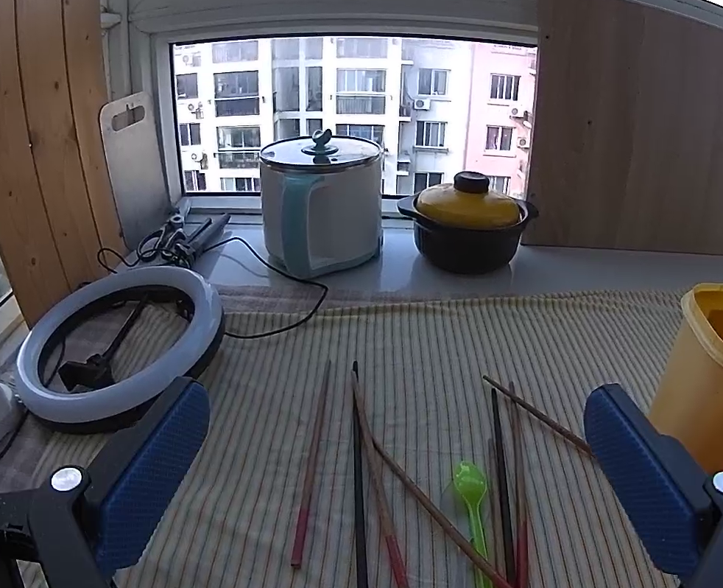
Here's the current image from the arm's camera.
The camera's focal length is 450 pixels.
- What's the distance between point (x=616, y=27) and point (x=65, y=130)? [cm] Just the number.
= 78.8
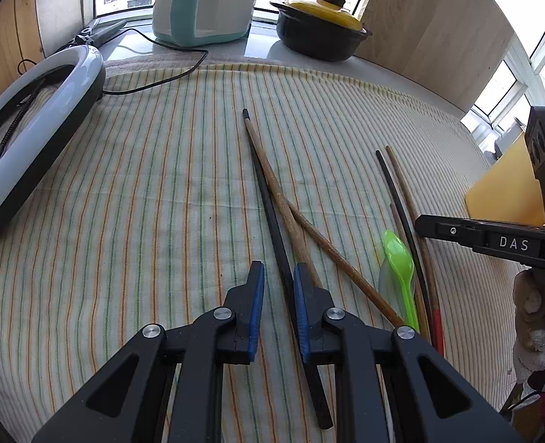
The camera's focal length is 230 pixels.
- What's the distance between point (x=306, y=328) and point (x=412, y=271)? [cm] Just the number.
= 11.1
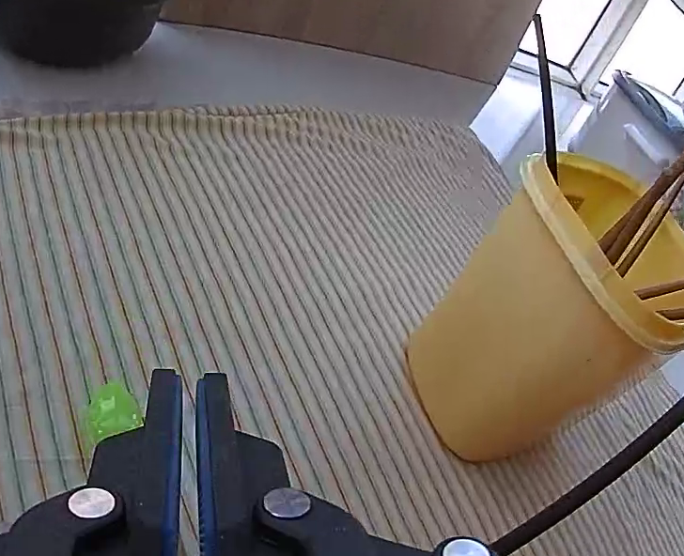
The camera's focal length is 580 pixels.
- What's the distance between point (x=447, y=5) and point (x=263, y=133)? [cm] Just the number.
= 39.8
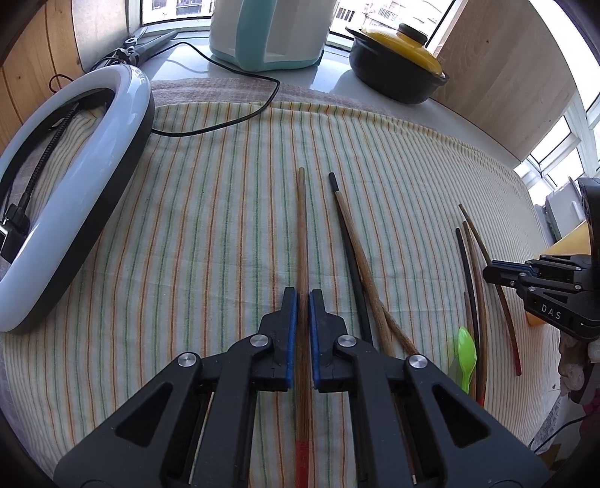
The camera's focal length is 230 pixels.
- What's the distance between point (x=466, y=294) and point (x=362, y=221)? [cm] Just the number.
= 11.8
